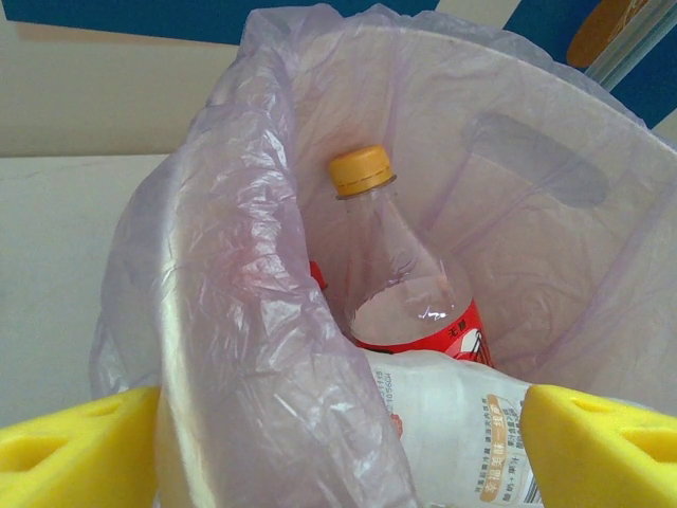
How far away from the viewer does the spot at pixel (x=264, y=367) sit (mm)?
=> About 77 millimetres.
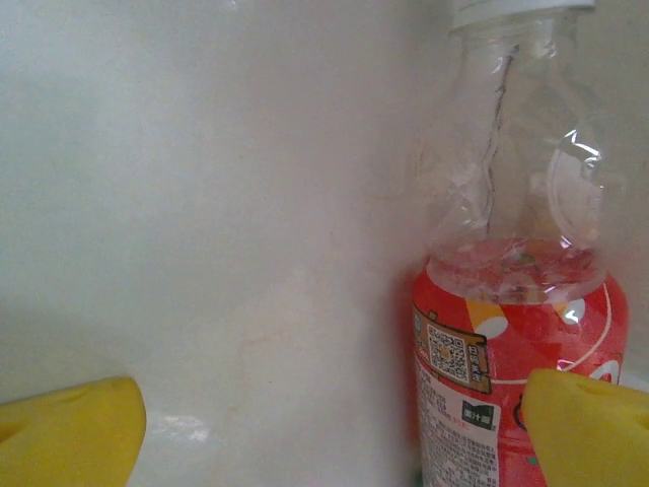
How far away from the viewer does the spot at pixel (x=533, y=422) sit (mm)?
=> About 89 millimetres.
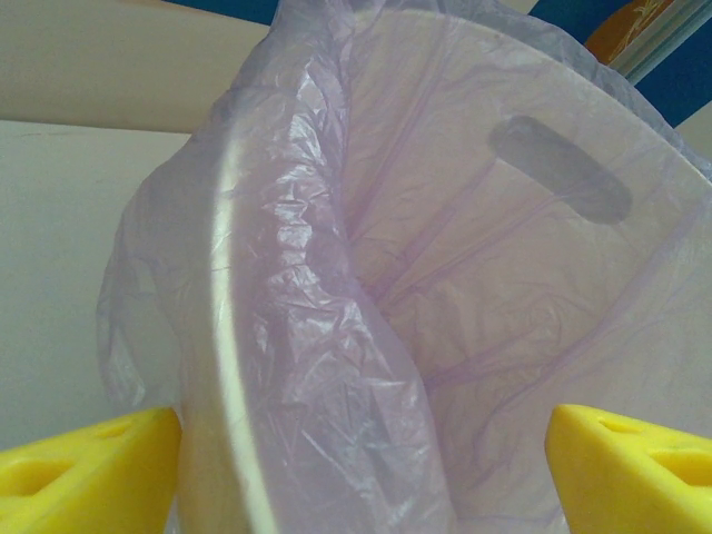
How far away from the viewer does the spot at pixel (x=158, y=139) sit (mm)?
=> About 448 millimetres.
